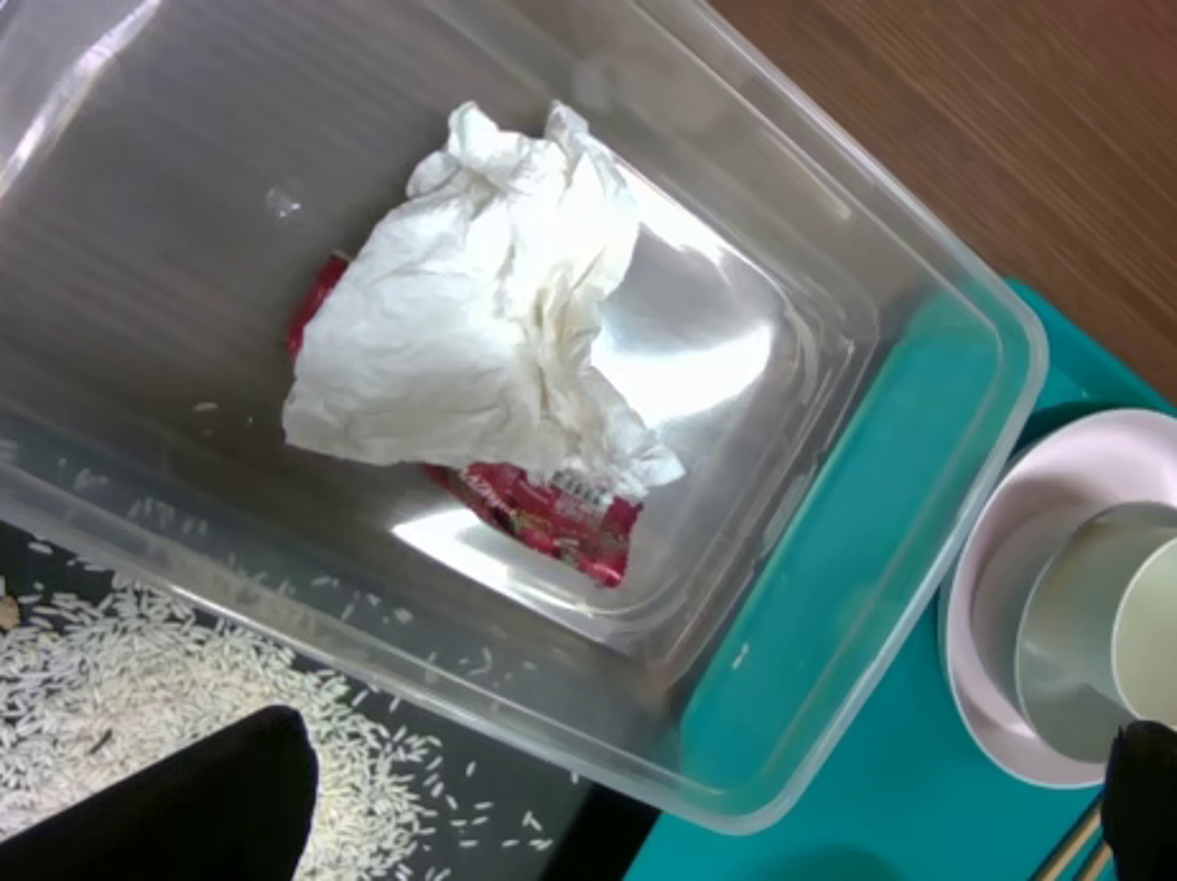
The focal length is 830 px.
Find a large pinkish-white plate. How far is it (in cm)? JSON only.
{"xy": [1127, 457], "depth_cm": 39.7}
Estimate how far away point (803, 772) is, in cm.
25.3
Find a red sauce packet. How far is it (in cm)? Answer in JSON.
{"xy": [566, 520], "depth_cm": 27.9}
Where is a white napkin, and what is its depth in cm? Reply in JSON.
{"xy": [447, 378], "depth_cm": 25.5}
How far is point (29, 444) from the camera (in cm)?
25.4
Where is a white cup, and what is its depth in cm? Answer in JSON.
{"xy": [1145, 622], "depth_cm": 31.2}
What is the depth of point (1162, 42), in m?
0.39
